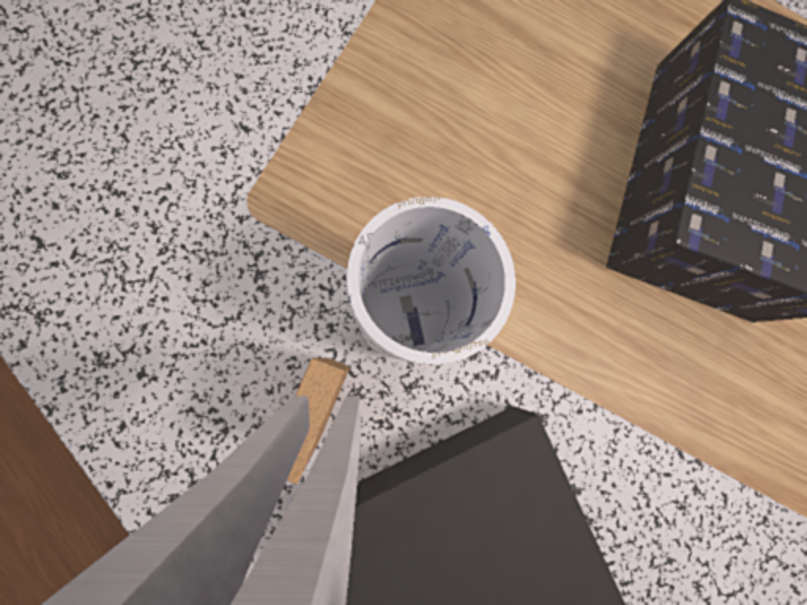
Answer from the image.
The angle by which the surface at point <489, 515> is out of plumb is 90°.
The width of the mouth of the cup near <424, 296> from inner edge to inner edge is 6.6cm.
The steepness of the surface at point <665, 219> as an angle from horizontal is 90°.
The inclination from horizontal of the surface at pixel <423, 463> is 89°.
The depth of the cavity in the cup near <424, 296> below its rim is 11.2cm.
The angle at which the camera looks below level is 80°.
